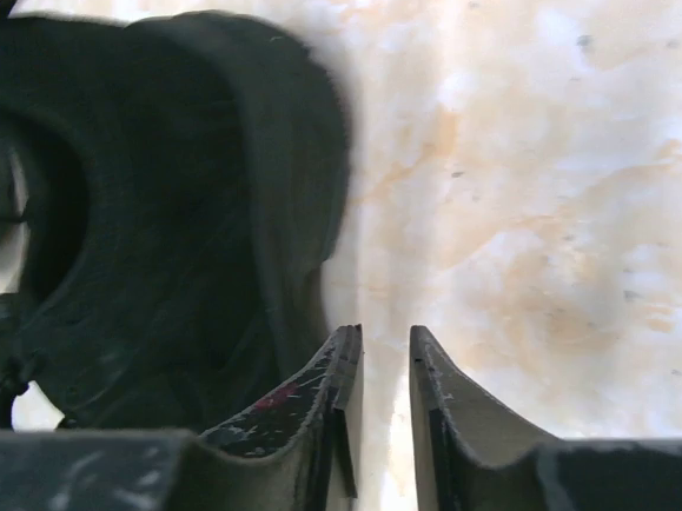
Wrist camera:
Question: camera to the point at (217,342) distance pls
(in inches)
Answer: 6.8 in.

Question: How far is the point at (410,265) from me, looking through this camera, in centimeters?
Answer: I'd estimate 20.1 cm.

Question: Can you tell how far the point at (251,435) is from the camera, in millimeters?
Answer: 73 mm from the camera.

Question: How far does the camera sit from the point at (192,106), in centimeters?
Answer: About 16.5 cm.

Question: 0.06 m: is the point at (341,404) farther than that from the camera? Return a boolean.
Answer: true

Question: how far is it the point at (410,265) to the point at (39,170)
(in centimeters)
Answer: I get 13.0 cm.

